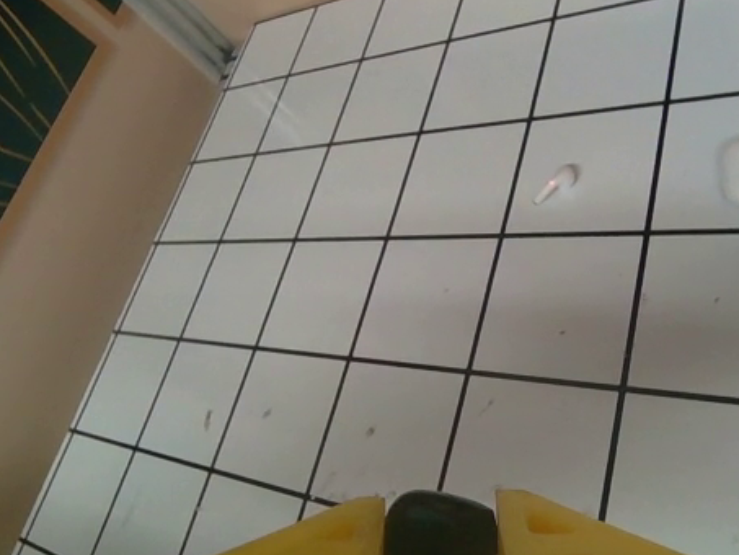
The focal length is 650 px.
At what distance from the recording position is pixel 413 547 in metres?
0.083

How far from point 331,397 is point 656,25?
356mm

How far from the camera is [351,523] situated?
8.0 cm

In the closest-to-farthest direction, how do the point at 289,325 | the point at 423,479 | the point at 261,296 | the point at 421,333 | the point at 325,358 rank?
1. the point at 423,479
2. the point at 421,333
3. the point at 325,358
4. the point at 289,325
5. the point at 261,296

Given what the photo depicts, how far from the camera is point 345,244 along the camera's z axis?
20.91 inches

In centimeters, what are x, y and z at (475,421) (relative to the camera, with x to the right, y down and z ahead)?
(6.6, 8.9, 39.2)

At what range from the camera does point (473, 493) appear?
37.2 cm

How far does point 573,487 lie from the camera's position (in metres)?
0.341

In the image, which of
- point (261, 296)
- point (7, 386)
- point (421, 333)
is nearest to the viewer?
point (421, 333)

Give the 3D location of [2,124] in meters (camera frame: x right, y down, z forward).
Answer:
(-0.359, -0.149, 0.665)

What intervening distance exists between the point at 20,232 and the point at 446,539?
69.6cm

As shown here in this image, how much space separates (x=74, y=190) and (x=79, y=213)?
0.024 m

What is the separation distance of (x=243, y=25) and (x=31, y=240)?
0.353 meters

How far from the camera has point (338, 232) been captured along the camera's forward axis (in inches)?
21.31

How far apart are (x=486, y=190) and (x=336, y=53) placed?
0.281 meters

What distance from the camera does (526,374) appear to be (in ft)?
1.270

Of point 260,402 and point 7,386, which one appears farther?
point 7,386

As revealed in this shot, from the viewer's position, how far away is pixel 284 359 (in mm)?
511

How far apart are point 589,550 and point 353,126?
55.6 centimetres

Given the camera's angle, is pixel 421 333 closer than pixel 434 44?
Yes

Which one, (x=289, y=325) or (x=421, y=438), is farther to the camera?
(x=289, y=325)

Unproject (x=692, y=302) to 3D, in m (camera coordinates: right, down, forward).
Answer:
(0.182, 0.014, 0.348)

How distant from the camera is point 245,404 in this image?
0.513 metres
